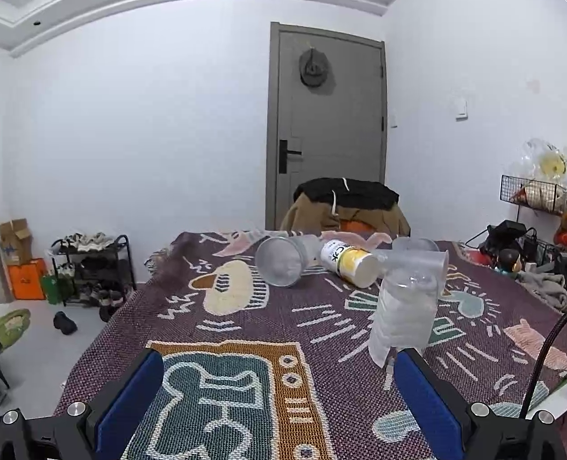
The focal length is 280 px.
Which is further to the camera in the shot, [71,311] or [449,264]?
[71,311]

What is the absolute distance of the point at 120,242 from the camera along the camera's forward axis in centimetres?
179.5

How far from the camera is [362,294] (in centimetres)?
45.4

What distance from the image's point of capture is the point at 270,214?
1976 millimetres

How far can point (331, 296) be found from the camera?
17.55 inches

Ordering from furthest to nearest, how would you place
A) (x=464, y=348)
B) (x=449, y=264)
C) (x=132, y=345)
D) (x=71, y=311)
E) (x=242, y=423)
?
(x=71, y=311) → (x=449, y=264) → (x=464, y=348) → (x=132, y=345) → (x=242, y=423)

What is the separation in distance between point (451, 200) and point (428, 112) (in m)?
0.578

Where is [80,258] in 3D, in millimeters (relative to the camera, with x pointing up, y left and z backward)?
(-159, 1525, -1660)

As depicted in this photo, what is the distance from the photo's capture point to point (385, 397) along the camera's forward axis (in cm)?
22.3

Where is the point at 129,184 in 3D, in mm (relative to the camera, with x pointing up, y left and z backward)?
(362, 1105, -1768)

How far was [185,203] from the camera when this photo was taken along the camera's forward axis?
1872mm

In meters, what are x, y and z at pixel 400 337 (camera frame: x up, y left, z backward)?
(-0.106, -0.120, -0.246)

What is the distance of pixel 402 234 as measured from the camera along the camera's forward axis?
1245mm

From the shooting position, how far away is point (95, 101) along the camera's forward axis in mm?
1560

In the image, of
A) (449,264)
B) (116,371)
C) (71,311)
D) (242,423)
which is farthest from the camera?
(71,311)

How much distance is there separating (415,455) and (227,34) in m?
2.258

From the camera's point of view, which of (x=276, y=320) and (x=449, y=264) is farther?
(x=449, y=264)

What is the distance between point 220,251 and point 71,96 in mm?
2071

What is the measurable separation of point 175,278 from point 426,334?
38.7 cm

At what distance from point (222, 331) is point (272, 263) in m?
0.175

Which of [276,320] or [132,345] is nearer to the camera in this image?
[132,345]

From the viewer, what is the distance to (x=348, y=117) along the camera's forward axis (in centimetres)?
190.2

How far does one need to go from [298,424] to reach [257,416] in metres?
0.037
